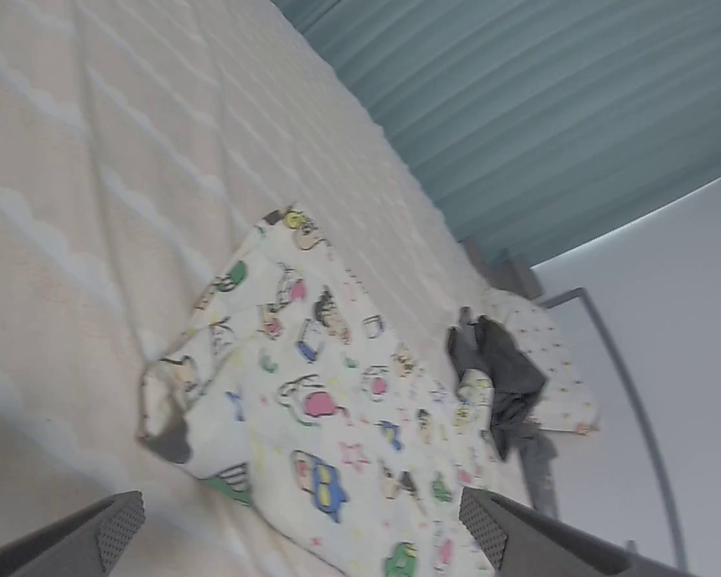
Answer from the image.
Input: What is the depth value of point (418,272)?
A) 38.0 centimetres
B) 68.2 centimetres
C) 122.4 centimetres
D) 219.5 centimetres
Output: B
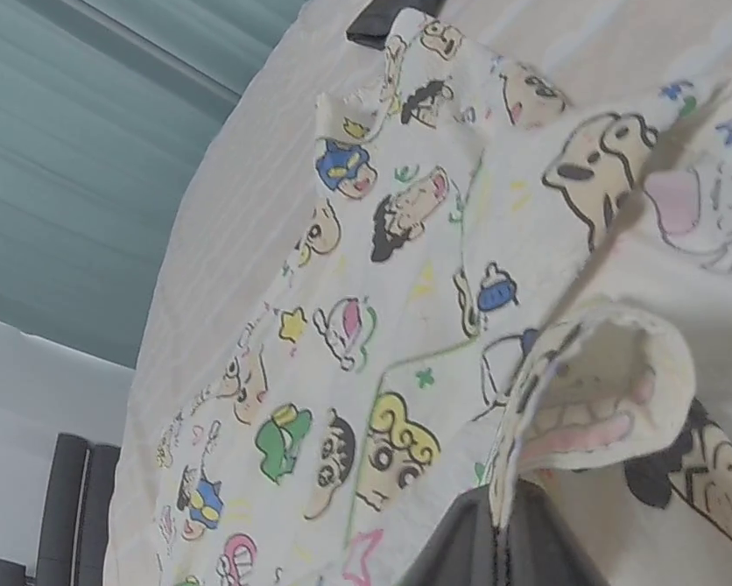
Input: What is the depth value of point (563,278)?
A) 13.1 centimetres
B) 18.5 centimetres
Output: A
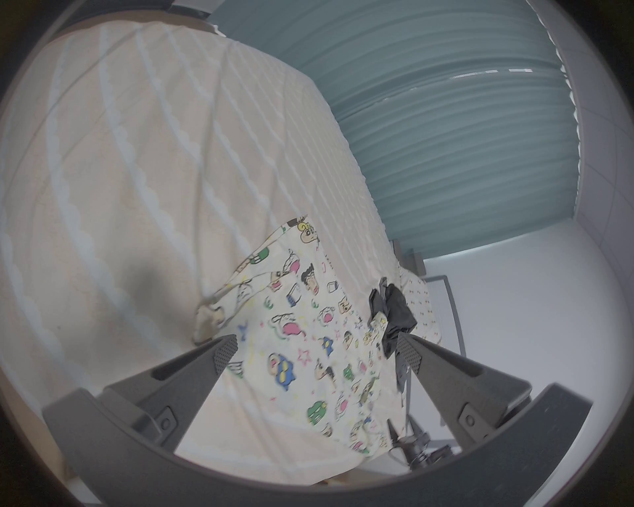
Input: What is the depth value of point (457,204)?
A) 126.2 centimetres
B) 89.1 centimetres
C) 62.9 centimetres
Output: A
